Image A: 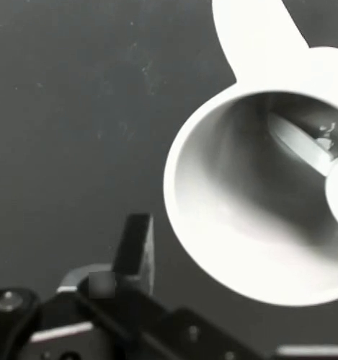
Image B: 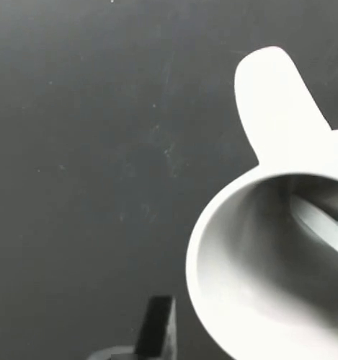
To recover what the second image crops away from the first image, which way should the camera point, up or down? Down.
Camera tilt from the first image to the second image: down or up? Up.
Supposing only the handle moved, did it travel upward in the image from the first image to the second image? No.
